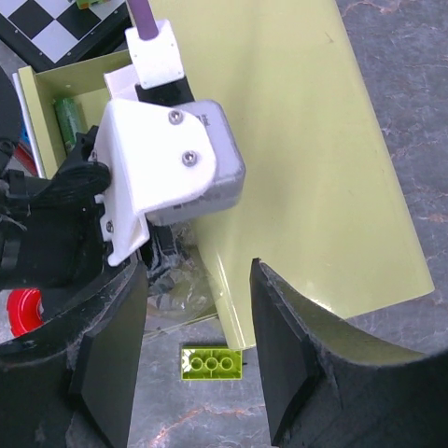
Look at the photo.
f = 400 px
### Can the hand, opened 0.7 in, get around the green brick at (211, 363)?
no

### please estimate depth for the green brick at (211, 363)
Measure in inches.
~17.0 in

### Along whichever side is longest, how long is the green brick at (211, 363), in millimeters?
~65 mm

